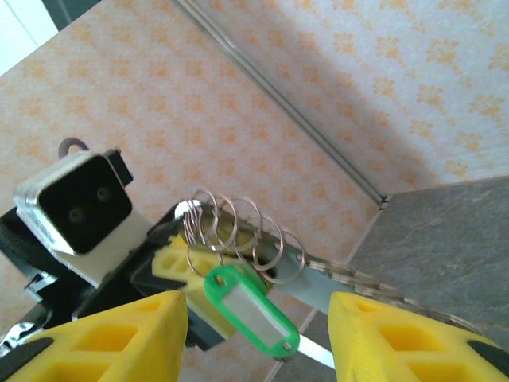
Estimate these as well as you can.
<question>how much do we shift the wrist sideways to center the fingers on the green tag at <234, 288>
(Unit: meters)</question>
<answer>left: 0.010 m</answer>
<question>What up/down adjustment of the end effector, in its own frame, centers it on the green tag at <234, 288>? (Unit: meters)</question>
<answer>down: 0.021 m</answer>
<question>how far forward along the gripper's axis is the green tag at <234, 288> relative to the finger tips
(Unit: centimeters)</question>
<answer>2.9 cm</answer>
